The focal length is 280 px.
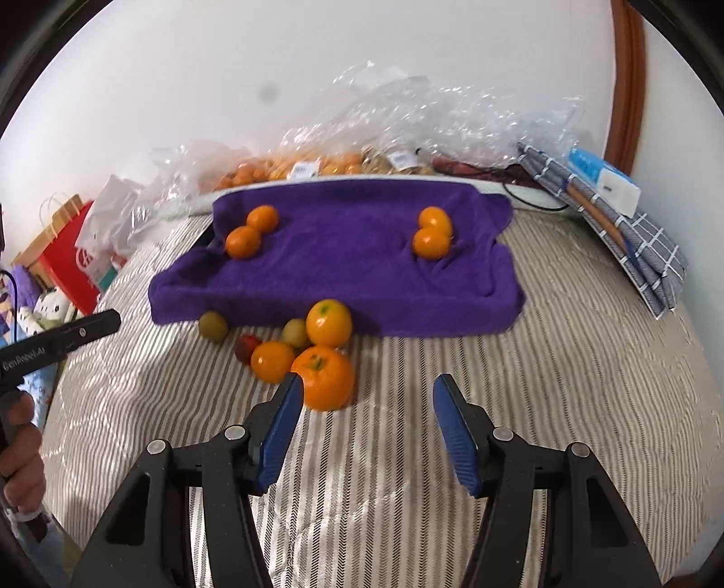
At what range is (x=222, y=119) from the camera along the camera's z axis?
0.407 meters

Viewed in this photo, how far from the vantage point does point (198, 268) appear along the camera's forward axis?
0.884ft

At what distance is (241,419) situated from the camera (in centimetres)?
17.9

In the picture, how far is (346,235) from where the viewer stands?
305 mm

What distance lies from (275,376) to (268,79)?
51.2 centimetres

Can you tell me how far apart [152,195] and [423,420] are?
474 mm

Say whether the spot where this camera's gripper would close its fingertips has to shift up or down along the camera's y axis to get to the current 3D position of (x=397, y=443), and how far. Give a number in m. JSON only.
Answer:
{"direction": "down", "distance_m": 0.051}

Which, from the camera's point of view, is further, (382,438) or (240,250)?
(240,250)

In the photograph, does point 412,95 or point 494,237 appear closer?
point 494,237

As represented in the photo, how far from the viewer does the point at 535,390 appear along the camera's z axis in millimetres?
174

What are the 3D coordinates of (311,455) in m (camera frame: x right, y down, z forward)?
(-0.037, 0.096, 0.161)

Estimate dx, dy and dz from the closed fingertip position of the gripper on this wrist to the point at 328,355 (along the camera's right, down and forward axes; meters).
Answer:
(-0.025, -0.006, 0.042)

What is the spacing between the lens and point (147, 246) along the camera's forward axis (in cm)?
37.1

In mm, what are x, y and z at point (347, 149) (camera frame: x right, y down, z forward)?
(-33, -263, 412)

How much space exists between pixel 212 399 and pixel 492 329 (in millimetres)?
230

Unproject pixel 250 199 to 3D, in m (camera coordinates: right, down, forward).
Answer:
(-0.168, -0.156, 0.355)

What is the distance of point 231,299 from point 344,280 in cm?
10.5

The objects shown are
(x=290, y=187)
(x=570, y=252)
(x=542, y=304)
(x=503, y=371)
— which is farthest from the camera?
(x=290, y=187)

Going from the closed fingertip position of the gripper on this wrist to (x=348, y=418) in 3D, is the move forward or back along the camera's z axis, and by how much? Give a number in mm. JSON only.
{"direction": "forward", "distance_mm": 48}

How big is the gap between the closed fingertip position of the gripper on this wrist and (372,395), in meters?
0.063

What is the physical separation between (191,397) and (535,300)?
31.9 cm

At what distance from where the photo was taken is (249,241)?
0.281m

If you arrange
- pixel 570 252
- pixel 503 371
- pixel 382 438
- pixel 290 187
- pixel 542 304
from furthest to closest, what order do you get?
pixel 290 187 > pixel 570 252 > pixel 542 304 > pixel 503 371 > pixel 382 438

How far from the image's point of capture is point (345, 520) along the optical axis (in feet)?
0.431

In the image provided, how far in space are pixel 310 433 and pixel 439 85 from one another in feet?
1.764

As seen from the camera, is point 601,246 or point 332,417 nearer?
point 332,417

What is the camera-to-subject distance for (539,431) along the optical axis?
154mm
